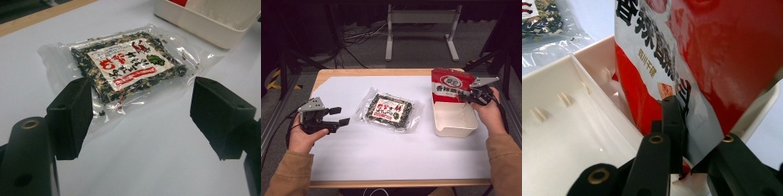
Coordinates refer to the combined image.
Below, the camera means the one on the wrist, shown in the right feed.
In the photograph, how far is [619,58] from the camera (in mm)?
147

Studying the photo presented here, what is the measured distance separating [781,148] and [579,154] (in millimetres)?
214

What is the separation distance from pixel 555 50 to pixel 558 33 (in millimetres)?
28

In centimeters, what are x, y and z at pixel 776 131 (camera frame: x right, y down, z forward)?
(14.7, 3.9, 20.0)

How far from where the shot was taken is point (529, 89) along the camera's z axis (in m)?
0.15

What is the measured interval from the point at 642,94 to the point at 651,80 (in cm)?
1.9

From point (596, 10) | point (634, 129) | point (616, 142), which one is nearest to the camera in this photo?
point (634, 129)

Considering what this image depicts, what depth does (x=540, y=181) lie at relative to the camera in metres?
0.15

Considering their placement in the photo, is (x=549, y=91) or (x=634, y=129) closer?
(x=634, y=129)

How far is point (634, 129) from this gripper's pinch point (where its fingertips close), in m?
0.03

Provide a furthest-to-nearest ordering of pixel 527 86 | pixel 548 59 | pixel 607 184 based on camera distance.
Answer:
pixel 548 59
pixel 527 86
pixel 607 184

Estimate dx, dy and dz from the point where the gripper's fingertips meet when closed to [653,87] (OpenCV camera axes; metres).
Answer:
(-0.016, -0.013, -0.011)

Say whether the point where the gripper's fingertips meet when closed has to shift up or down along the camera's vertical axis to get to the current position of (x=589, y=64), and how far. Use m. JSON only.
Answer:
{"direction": "up", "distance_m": 0.040}

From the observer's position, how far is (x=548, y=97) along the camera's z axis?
16.8cm

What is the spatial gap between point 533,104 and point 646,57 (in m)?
0.12

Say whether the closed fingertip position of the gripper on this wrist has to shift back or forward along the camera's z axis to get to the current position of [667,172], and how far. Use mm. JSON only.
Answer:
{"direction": "back", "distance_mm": 59}

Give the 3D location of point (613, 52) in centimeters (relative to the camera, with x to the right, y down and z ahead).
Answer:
(-4.0, -4.7, 18.8)

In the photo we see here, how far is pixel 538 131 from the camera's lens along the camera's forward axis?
0.17m

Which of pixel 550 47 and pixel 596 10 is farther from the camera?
pixel 596 10

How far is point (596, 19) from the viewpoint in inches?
10.18

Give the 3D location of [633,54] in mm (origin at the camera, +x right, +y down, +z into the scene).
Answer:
(-13, -29, 121)

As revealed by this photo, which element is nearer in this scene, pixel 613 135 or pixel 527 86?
pixel 527 86

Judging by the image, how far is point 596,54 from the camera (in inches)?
6.92

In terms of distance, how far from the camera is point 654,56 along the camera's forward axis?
0.307 feet

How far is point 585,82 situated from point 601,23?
0.393ft

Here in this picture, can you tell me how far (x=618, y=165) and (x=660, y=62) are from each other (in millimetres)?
114

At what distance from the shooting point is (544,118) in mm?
174
